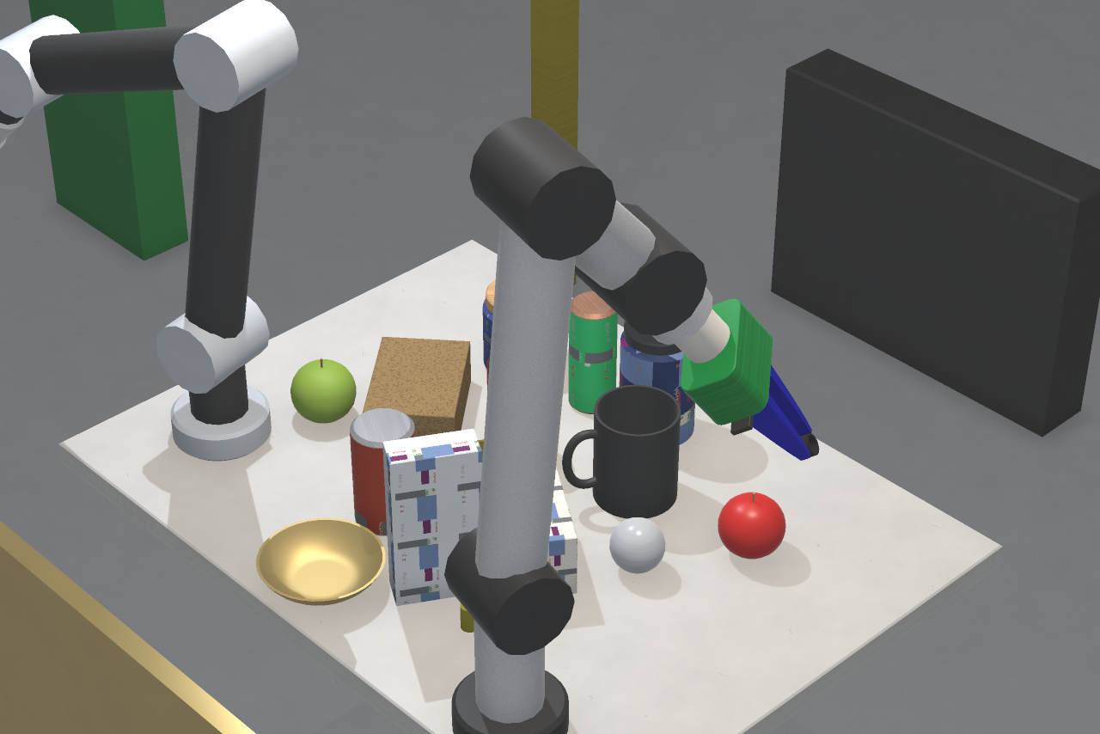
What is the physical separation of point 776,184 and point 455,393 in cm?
177.5

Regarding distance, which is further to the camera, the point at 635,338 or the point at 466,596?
the point at 635,338

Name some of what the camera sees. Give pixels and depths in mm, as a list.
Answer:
- bowl [320, 560]: 2360 mm
- can [591, 351]: 2518 mm

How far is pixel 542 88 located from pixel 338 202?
0.597 metres

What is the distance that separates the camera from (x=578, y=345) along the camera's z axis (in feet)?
8.270

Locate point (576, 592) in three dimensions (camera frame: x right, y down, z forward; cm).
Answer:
(2.6, 22.6, 232.4)

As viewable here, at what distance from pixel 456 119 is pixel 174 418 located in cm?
194.4

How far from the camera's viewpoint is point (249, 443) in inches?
98.41

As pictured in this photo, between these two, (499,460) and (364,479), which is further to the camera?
(364,479)

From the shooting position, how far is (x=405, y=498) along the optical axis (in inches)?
87.92

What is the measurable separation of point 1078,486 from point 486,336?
1.230 m

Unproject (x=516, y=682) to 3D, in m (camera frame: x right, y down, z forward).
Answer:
(-0.031, 0.286, 2.097)

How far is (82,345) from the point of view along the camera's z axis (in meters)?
3.752

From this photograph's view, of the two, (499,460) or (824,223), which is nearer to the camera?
(499,460)

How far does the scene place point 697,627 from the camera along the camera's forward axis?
2.284 meters

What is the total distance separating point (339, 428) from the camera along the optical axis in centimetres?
255.0

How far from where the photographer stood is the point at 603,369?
2.535 m

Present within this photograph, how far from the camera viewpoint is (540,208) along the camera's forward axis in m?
1.801
